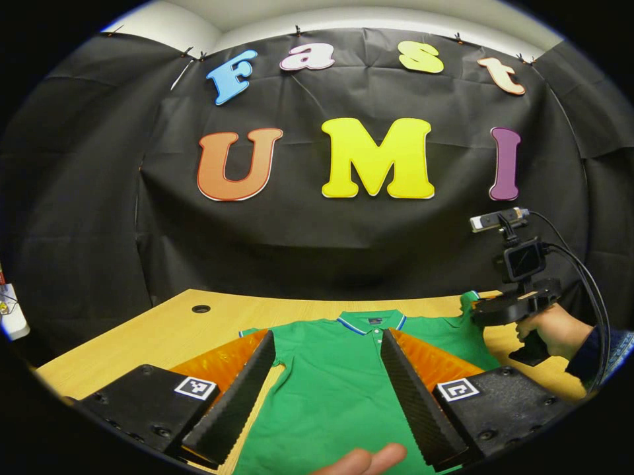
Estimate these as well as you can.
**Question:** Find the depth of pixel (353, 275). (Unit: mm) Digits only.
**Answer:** 631

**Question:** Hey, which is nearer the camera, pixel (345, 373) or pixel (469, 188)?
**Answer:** pixel (345, 373)

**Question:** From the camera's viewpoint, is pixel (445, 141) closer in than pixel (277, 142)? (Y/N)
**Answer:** Y

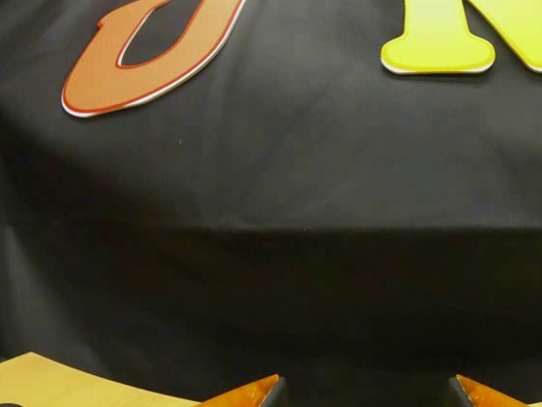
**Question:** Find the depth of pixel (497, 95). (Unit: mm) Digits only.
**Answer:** 211

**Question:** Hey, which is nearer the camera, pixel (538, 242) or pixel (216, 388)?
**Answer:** pixel (538, 242)

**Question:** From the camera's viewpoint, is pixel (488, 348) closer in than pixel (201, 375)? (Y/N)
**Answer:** Y

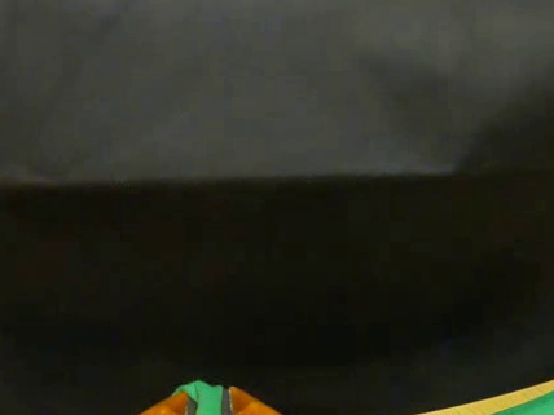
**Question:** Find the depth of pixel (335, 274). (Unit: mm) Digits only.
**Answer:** 267

